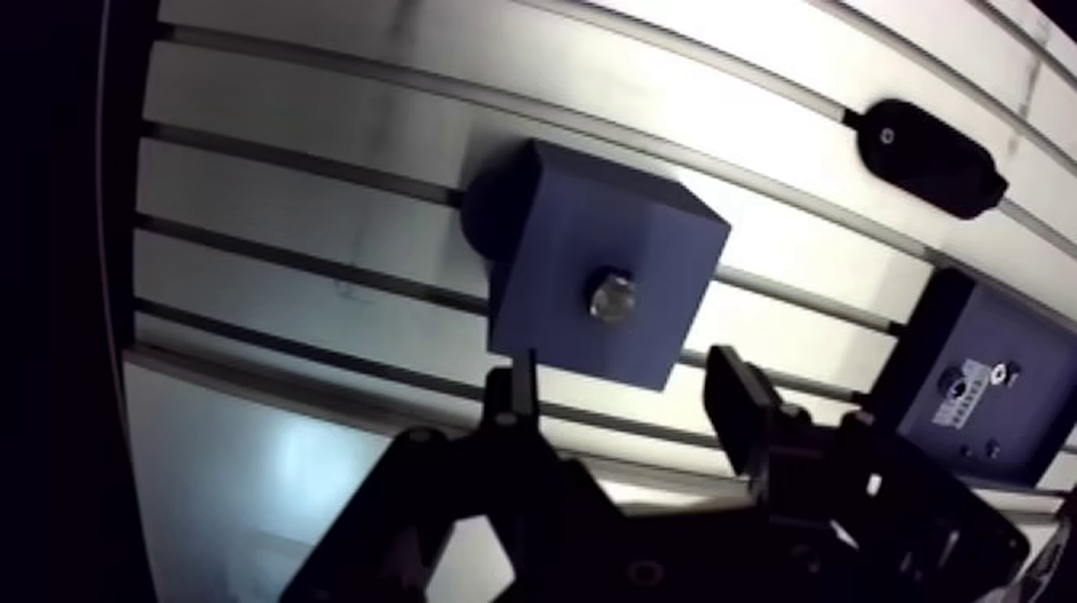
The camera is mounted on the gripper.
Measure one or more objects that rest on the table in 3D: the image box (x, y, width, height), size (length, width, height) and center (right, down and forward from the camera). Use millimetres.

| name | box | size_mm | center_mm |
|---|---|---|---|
| black inline switch | [854, 99, 154, 121] | [85, 43, 37] | [204, -74, 265] |

